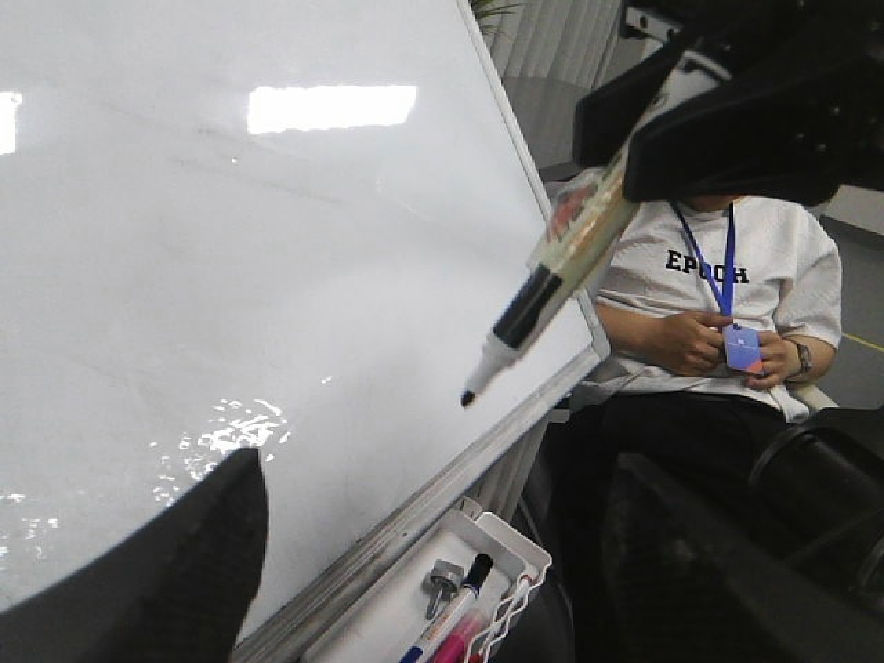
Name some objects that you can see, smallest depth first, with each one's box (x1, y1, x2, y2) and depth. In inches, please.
1. whiteboard: [0, 0, 591, 633]; 14.1 in
2. white plastic tray: [301, 510, 551, 663]; 19.8 in
3. blue lanyard: [669, 200, 736, 316]; 41.7 in
4. wristwatch: [785, 337, 812, 378]; 43.0 in

